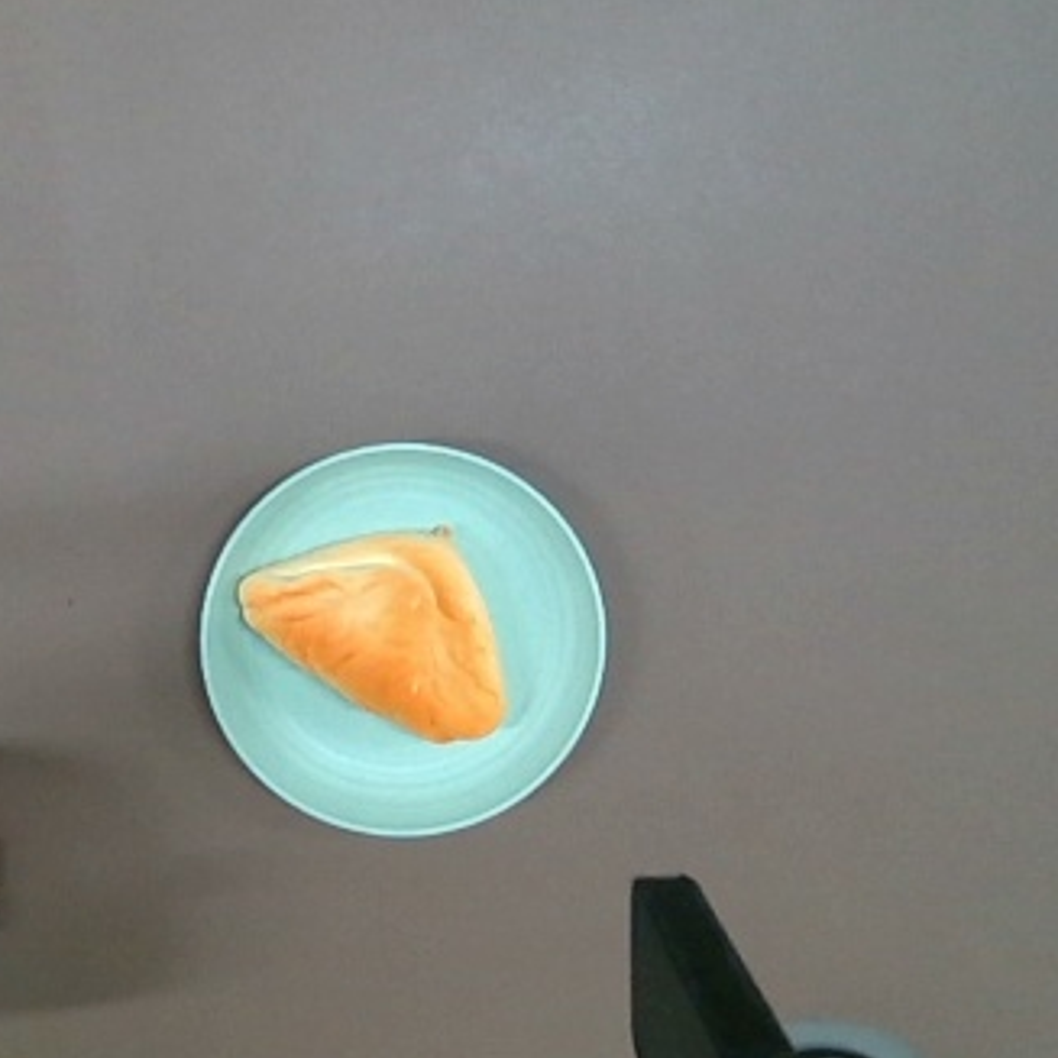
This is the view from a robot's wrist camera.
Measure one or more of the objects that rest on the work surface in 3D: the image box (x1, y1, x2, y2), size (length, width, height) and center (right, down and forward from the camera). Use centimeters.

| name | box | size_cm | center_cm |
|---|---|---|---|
| light blue plate | [201, 443, 605, 838] | [19.8, 19.5, 1.5] | [-6.3, 5.6, 63.3] |

